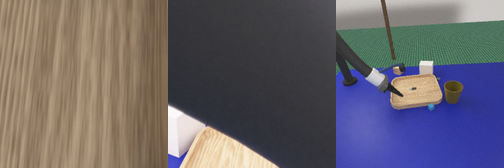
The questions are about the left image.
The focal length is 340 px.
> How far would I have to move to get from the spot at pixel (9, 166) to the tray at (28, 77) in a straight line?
0.047 m
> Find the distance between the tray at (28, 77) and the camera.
0.186 m
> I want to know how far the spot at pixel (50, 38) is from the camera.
0.195 m
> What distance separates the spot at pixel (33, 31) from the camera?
0.194 m
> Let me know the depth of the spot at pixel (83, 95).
0.189 m
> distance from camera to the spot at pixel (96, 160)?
0.181 m
